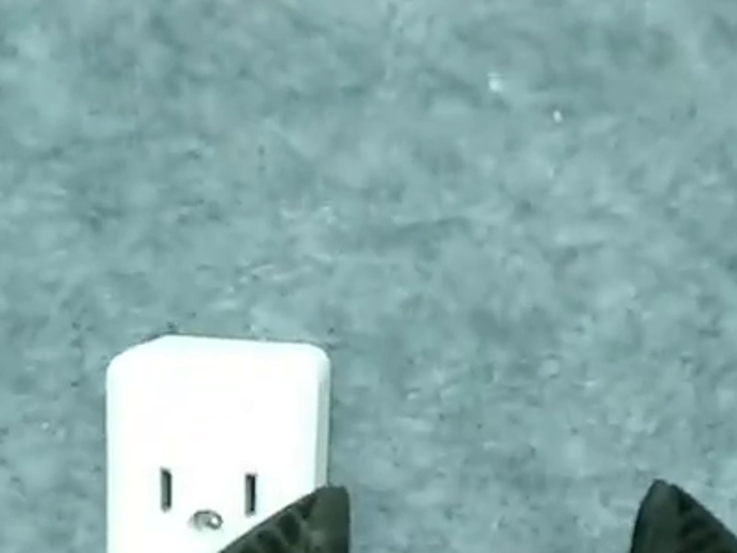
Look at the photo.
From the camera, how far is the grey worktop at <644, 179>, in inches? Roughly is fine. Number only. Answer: 5
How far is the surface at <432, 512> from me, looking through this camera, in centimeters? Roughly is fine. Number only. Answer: 14
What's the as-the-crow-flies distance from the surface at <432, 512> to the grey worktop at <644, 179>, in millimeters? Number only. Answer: 65
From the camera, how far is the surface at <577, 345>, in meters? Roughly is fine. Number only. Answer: 0.13
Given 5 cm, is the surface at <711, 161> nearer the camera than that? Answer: no
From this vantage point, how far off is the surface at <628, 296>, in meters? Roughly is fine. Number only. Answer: 0.13
